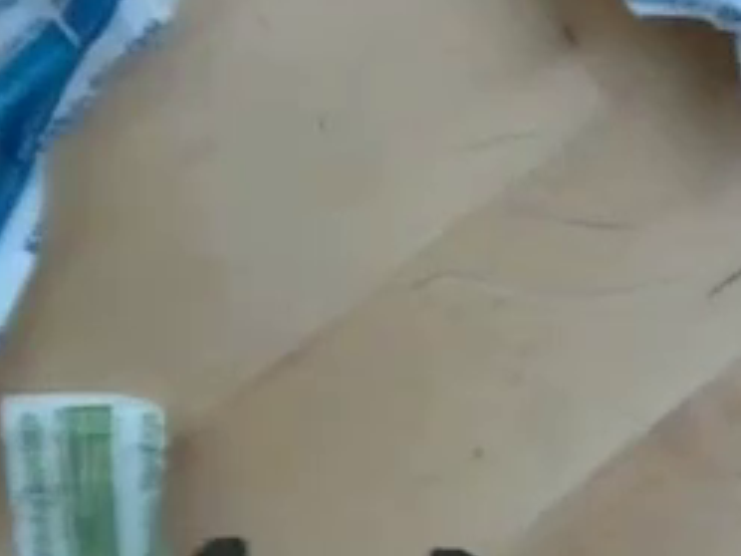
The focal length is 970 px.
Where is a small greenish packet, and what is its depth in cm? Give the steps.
Position in the image: (79, 506)
Edge pixels: (14, 547), (163, 537)
Size in the image = √((163 - 14)² + (547 - 537)²) = 149 px
Actual size ≈ 2.1 cm
Distance from the camera = focal length · actual size / size in the image = 970 · 2.1 / 149 = 13.7 cm
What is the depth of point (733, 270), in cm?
15.2
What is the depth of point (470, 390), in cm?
14.6
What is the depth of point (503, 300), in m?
0.145
